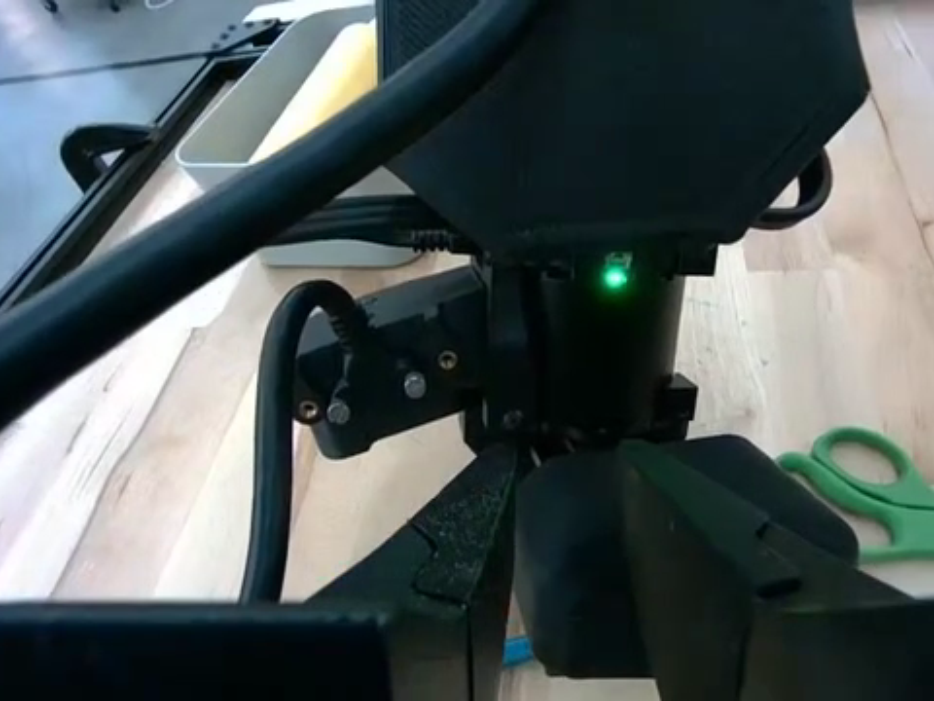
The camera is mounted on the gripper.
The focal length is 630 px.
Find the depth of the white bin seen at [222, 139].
38.5 cm

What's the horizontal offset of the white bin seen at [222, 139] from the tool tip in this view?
18.7 cm left

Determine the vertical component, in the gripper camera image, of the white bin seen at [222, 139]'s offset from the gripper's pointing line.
4.9 cm up

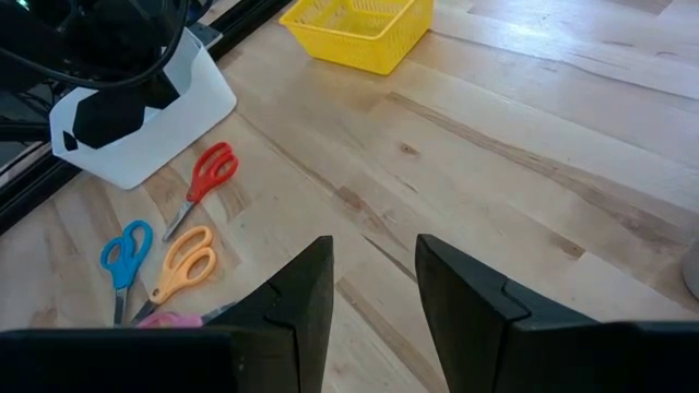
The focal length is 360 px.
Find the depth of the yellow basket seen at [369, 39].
33.7 cm

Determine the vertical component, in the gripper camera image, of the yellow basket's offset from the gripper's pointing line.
7.4 cm up

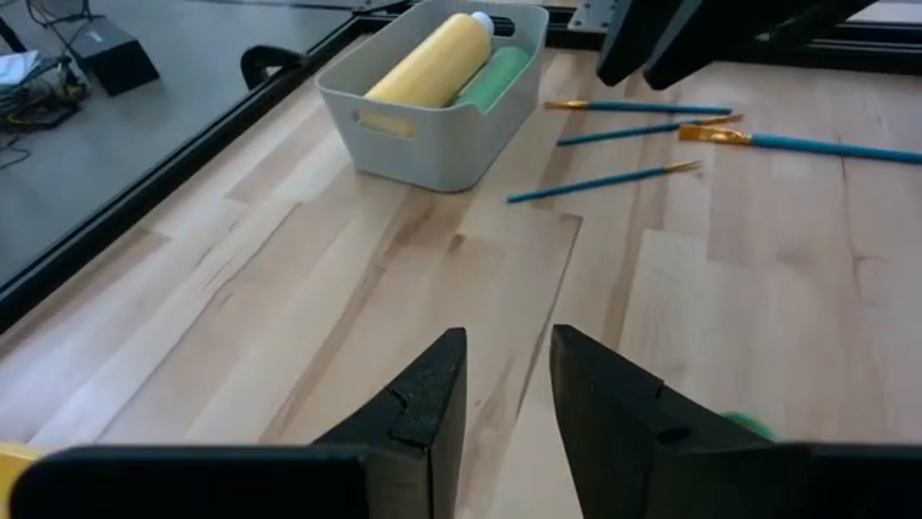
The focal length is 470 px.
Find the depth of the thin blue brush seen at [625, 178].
37.9 cm

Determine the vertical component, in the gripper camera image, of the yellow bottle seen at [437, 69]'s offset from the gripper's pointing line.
7.5 cm up

